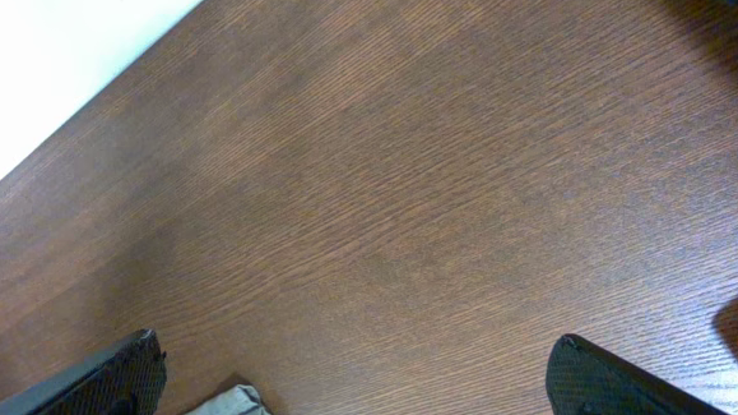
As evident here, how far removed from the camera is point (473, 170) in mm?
280

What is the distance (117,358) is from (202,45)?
0.331 meters

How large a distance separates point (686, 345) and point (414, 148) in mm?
201

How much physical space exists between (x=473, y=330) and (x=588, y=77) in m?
0.178

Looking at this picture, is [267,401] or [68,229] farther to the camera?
[68,229]

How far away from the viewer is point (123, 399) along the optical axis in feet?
0.256

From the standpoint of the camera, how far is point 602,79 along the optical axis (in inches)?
9.94

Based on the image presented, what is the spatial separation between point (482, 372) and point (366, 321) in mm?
88

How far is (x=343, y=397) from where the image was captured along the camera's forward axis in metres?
0.320

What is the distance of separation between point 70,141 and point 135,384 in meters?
0.423

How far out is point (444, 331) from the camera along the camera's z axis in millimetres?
292

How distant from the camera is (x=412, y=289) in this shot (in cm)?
29.8

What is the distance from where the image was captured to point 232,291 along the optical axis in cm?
34.9

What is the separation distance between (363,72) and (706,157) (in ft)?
0.711

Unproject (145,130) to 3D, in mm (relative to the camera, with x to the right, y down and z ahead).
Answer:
(-205, -70, 371)

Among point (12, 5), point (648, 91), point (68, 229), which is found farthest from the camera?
point (68, 229)

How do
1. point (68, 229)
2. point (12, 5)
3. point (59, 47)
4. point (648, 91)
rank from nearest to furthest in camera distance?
point (648, 91) → point (12, 5) → point (59, 47) → point (68, 229)

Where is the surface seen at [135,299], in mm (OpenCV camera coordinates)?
(-222, 87, 385)

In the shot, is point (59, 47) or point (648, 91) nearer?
point (648, 91)

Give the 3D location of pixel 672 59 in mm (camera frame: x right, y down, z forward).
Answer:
(175, -85, 240)

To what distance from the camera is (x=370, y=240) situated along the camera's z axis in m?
0.306

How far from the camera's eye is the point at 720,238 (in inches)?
9.38

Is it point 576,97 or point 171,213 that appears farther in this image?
point 171,213
